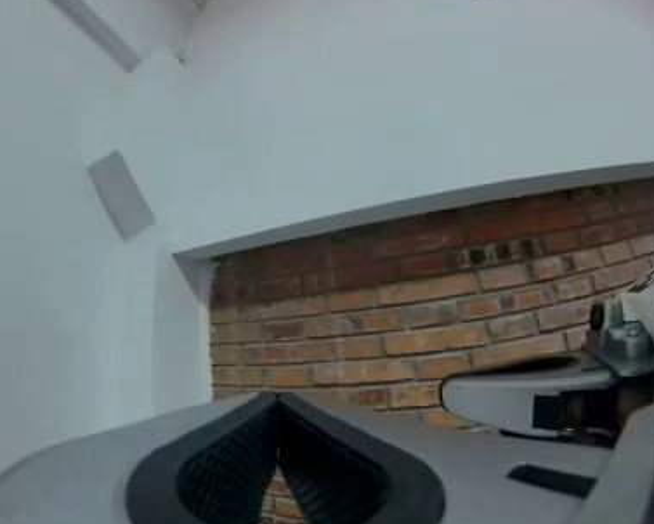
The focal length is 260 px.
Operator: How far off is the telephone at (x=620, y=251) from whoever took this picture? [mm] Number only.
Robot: no telephone in this image
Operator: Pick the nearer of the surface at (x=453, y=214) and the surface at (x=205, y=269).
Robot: surface at (x=453, y=214)
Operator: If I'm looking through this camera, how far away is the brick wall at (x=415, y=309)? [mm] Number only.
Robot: 602
